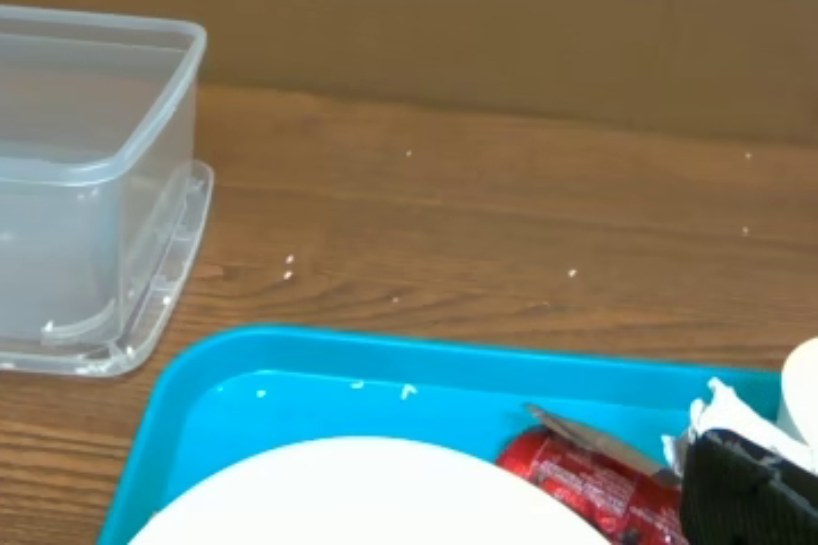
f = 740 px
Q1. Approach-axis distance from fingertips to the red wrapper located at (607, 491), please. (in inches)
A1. 5.1 inches.

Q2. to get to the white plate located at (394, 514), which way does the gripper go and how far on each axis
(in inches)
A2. Right by 0.9 inches, down by 5.7 inches, forward by 4.5 inches.

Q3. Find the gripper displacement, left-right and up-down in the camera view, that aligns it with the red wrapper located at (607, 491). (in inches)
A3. Right by 4.1 inches, down by 5.8 inches.

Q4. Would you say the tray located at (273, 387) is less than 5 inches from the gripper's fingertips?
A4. No.

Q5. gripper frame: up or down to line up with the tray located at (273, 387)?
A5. Down.

